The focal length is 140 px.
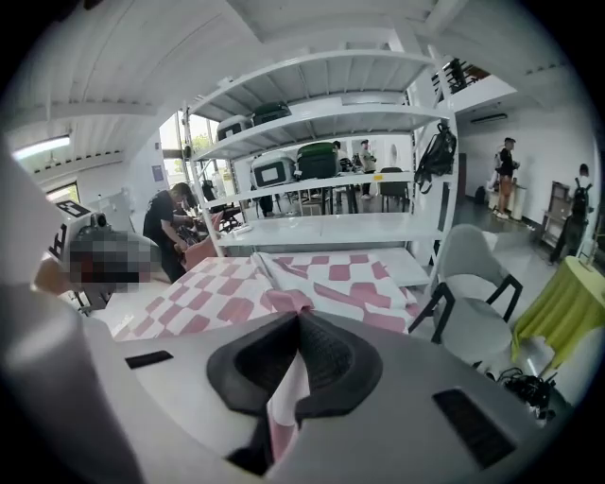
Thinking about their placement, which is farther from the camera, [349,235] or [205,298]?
[349,235]

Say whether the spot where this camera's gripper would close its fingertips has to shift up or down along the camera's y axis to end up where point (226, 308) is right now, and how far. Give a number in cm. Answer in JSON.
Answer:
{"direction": "down", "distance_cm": 14.4}

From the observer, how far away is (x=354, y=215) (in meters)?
1.454

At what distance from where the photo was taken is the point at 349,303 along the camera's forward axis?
31.6 cm

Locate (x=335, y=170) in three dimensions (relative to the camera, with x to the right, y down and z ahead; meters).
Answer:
(0.229, -0.471, 0.916)

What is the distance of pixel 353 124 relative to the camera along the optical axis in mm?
908

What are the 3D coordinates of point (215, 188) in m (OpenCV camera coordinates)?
(-0.735, -0.428, 1.067)

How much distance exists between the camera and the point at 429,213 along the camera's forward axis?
114.2 centimetres

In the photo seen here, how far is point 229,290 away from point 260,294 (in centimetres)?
12.0

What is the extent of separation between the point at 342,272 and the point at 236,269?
402 millimetres

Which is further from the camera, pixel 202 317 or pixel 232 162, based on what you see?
pixel 232 162

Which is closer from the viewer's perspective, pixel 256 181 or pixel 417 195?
pixel 256 181

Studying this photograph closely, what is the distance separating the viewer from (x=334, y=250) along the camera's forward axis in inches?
67.02

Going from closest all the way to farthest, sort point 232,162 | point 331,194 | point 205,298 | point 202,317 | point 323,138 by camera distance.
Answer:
point 202,317
point 205,298
point 323,138
point 232,162
point 331,194

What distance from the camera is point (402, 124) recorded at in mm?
818

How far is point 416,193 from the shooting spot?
1211mm

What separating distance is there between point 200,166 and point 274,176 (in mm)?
5547

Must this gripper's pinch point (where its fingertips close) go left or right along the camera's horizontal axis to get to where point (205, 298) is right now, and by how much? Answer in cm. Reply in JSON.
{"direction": "left", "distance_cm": 30.8}

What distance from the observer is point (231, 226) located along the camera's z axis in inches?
109.47

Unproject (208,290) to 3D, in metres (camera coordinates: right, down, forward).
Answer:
(-0.325, 0.180, 0.430)

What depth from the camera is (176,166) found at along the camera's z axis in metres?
3.404

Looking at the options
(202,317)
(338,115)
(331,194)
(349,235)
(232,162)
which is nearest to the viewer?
(202,317)

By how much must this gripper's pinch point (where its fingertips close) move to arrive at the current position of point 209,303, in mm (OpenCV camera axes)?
(-277, 147, 266)

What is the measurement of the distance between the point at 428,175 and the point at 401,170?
1.260 m

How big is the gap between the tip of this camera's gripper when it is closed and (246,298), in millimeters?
343

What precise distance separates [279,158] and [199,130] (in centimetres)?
632.0

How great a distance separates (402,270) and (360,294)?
114.4 centimetres
